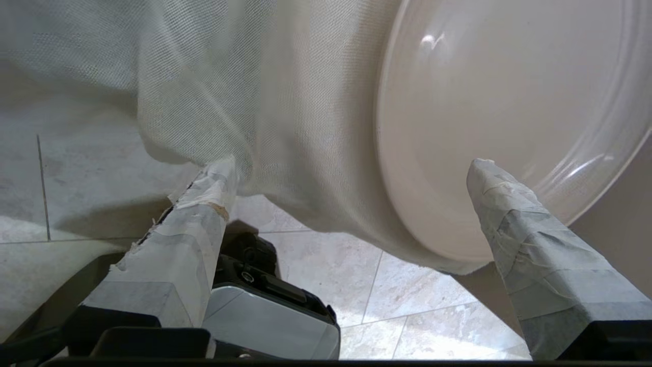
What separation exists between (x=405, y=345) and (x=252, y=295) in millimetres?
944

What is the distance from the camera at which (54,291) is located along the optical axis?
24.06 inches

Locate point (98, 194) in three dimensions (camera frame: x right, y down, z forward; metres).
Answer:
(-0.409, 0.011, 0.580)

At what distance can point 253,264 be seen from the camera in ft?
1.934

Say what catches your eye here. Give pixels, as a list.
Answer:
- plate (510,127)

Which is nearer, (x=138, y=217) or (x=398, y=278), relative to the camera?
(x=138, y=217)

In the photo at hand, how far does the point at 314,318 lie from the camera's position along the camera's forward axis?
21.45 inches

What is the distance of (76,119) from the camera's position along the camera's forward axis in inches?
20.38

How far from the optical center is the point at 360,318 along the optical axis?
1040 mm

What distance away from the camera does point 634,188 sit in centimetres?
22.1

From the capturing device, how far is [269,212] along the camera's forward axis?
73.6cm

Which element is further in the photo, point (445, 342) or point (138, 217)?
point (445, 342)

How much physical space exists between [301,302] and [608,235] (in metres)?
0.435

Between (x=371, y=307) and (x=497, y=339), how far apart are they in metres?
0.814

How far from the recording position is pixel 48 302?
0.554 metres

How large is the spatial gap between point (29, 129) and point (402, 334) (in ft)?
3.809

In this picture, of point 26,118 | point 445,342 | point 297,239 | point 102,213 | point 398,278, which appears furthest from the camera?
point 445,342

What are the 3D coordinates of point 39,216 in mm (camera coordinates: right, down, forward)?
(-492, 48, 553)
